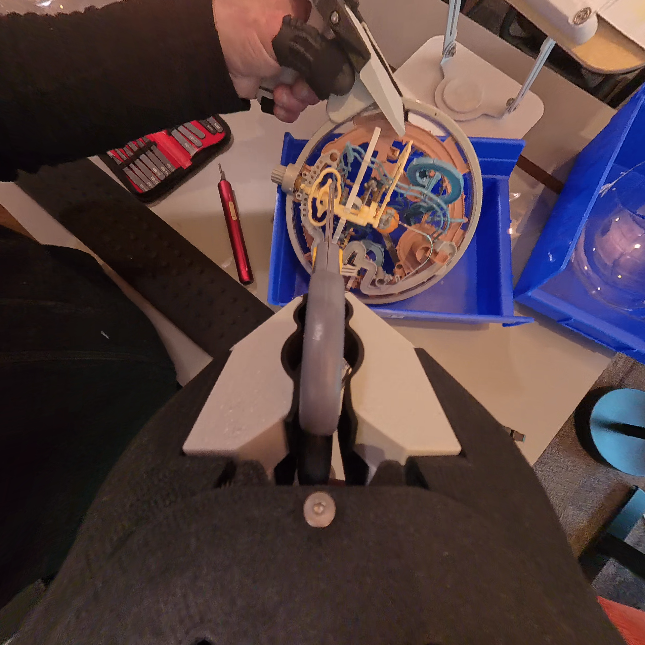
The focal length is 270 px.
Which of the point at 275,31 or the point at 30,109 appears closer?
the point at 275,31

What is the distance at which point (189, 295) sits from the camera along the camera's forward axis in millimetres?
376

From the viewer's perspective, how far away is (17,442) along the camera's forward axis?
197mm

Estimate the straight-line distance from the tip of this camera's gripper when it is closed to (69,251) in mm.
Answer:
401

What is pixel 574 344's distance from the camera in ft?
1.217

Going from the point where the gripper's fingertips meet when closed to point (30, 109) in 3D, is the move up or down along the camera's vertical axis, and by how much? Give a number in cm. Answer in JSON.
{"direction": "up", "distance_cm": 18.0}

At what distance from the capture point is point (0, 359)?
0.638 ft

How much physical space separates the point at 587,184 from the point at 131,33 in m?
0.504

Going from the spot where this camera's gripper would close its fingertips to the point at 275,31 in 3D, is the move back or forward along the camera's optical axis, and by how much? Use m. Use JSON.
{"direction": "forward", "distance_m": 0.071}

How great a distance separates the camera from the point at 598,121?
0.425m

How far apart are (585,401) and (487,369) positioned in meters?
1.365

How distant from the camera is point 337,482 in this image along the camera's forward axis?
0.345 meters

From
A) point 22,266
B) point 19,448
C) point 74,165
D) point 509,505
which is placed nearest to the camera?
point 509,505

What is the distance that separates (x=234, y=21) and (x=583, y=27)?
0.316 m

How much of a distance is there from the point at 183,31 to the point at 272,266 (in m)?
0.209

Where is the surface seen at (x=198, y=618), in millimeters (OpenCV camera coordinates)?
(-17, 41, 38)

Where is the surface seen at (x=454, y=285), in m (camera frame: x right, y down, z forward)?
(0.189, -0.053, 0.388)

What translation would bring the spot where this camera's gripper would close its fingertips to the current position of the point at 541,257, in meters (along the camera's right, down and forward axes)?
(0.282, -0.069, 0.197)

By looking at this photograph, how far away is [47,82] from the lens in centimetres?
23.8

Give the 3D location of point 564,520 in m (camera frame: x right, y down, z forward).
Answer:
(1.074, 0.880, 1.202)

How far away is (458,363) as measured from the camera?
0.372m

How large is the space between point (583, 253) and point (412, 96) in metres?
0.348

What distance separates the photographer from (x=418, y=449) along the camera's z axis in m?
0.064

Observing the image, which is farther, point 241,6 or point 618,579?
point 618,579

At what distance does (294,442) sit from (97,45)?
361 millimetres

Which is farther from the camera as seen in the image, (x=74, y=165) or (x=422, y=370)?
(x=74, y=165)

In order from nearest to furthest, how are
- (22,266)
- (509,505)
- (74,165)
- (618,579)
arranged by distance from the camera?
(509,505) < (22,266) < (74,165) < (618,579)
